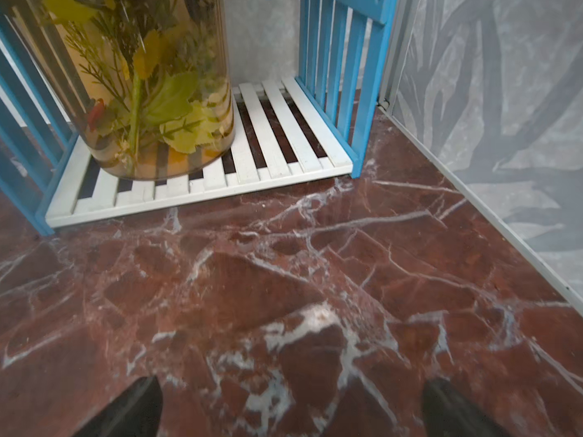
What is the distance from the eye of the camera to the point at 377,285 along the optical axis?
20.6 centimetres

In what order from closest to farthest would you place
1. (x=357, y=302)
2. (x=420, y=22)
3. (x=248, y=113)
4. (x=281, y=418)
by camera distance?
(x=281, y=418) < (x=357, y=302) < (x=248, y=113) < (x=420, y=22)

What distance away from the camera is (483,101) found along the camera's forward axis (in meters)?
0.324

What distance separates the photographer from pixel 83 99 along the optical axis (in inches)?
8.48

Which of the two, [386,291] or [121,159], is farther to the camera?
[121,159]

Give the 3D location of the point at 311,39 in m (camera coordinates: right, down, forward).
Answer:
(0.024, -0.199, 0.342)

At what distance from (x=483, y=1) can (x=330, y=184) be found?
9.91 inches

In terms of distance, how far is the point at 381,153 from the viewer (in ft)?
1.064

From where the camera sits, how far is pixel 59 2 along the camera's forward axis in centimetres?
17.3

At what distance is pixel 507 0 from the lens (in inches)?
11.24

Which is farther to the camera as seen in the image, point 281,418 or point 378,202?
point 378,202

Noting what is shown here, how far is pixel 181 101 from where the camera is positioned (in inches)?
9.08

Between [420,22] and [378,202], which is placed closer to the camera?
[378,202]

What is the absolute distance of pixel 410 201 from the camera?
0.269 m

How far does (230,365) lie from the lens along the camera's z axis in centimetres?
16.7

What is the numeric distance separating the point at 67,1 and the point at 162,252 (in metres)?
0.161

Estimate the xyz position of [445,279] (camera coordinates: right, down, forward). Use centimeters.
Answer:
(11.6, 4.4, 21.0)

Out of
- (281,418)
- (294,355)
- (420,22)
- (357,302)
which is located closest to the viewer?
(281,418)

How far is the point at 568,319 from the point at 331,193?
195 millimetres

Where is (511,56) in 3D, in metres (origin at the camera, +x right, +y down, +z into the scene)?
(0.223, -0.153, 0.290)

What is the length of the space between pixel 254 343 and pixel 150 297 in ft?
0.278

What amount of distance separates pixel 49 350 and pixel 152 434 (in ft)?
0.455

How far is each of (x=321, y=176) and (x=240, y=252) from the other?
0.110 m
